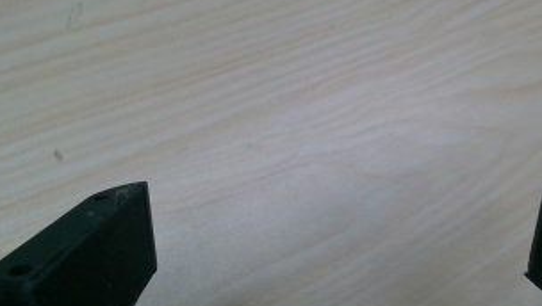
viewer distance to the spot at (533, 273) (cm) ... 7.2
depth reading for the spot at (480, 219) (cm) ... 12.0
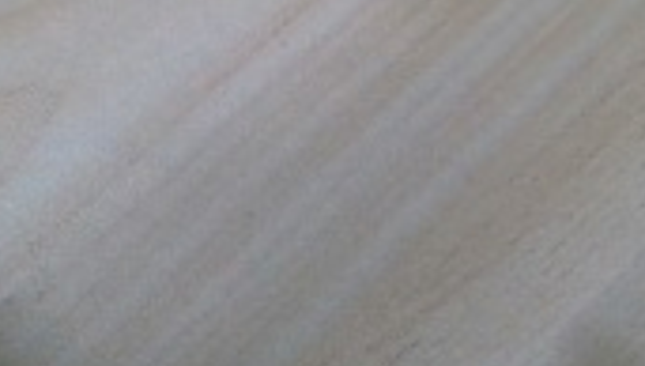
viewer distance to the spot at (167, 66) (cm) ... 11.8
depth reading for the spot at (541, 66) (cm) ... 12.6
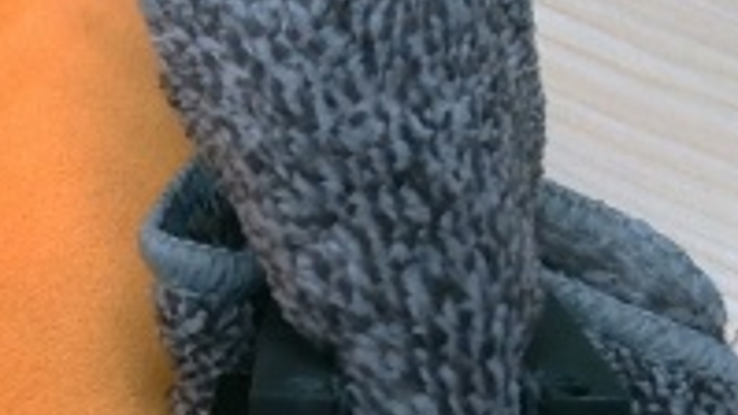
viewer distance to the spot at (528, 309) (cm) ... 8.2
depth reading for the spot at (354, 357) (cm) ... 7.6
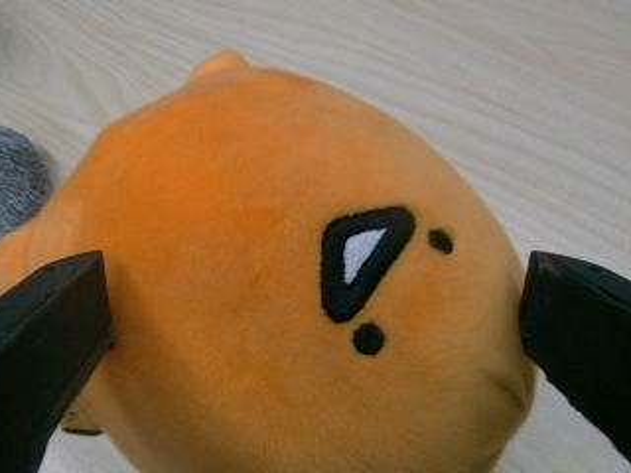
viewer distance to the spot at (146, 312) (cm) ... 8.2
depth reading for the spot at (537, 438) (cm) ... 16.1
